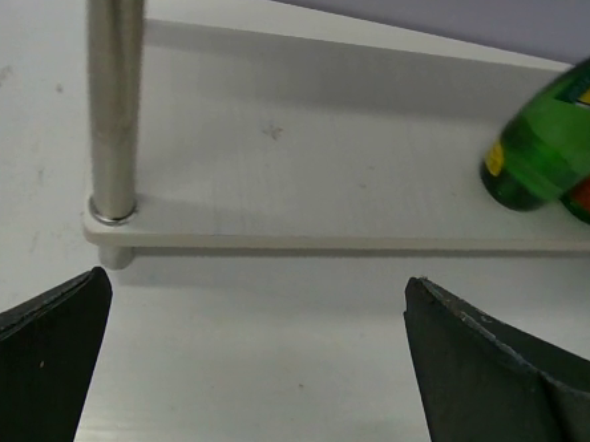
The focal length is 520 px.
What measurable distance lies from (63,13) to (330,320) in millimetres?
370

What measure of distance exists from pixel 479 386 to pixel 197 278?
0.301 metres

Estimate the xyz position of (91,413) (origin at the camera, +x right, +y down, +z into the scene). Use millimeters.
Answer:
(-126, 119, 313)

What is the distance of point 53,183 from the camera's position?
0.384 m

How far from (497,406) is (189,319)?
0.970ft

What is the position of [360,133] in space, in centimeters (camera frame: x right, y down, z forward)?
(5.1, -6.8, 41.0)

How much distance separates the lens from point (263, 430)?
33.8 cm

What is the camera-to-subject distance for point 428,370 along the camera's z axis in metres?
0.127

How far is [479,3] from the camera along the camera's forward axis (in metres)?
0.586

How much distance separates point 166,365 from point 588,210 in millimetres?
341

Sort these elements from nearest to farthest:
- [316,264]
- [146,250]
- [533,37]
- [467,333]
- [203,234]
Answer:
1. [467,333]
2. [203,234]
3. [146,250]
4. [316,264]
5. [533,37]

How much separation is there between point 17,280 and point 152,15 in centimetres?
29.4

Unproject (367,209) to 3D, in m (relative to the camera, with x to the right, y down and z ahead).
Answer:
(0.051, -0.008, 0.373)

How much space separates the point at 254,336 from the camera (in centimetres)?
36.8

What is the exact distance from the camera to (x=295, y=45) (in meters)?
0.441

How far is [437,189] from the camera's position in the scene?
40.2 centimetres

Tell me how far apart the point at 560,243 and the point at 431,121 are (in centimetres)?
14.1

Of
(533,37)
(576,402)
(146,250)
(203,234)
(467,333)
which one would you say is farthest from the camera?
(533,37)

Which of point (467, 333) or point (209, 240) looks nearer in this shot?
point (467, 333)

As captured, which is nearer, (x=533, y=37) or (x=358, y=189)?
(x=358, y=189)

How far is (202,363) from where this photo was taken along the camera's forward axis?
0.348m

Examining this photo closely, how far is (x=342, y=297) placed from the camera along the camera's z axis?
1.325ft

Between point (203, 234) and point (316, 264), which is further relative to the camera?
point (316, 264)
